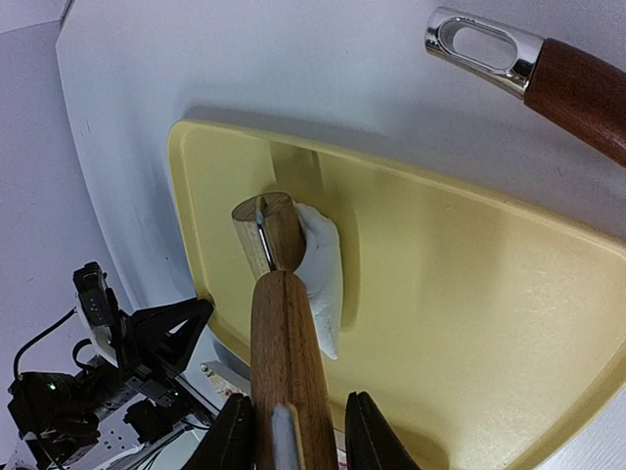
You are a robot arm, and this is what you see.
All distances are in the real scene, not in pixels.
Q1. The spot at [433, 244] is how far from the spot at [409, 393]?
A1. 108 mm or so.

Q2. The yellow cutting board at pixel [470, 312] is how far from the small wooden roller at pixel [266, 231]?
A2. 100 mm or so.

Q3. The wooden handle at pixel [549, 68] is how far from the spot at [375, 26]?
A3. 73 mm or so.

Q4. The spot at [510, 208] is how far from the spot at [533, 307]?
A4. 46 mm or so.

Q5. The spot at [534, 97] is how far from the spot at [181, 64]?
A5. 221 mm or so.

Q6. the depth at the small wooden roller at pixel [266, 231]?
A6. I'd estimate 144 mm.

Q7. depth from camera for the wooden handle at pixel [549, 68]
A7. I'd estimate 68 mm.

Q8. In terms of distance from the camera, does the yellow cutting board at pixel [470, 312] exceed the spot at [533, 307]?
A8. Yes.

